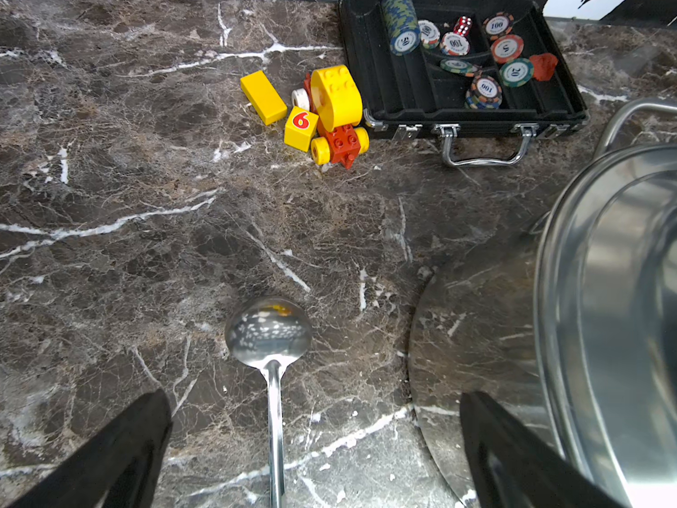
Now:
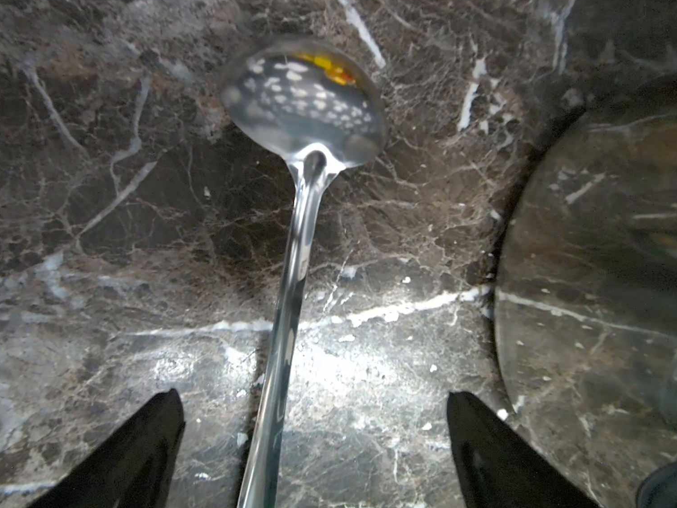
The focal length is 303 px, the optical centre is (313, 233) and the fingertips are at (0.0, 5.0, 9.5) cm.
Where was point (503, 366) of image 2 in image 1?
[439, 465]
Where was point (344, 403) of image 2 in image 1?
out of view
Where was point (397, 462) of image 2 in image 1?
out of view
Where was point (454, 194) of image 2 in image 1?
[370, 349]
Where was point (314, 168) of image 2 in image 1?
[274, 368]
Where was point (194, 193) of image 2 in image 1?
[218, 391]
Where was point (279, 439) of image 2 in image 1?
out of view
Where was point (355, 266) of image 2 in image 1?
[319, 412]
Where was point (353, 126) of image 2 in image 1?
[293, 335]
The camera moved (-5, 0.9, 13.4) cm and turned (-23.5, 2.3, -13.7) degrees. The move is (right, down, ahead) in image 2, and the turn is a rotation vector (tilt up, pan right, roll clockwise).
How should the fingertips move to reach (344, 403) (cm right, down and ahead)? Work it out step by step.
Same point in image 1: out of view, so can't triangulate
Depth ≈ 16.8 cm
Right of the camera ≈ 1.7 cm
Down from the camera ≈ 8.8 cm
From the fingertips = (right, down, depth) - fingertips = (1.7, 8.8, 16.8) - (0.0, 5.0, 9.5) = (1.7, 3.8, 7.3) cm
Between the fingers? no
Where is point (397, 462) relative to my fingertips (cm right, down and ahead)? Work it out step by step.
Same point in image 1: out of view, so can't triangulate
Depth ≈ 17.8 cm
Right of the camera ≈ 5.0 cm
Down from the camera ≈ 12.6 cm
From the fingertips = (right, down, depth) - fingertips = (5.0, 12.6, 17.8) - (0.0, 5.0, 9.5) = (5.0, 7.6, 8.3) cm
Between the fingers? no
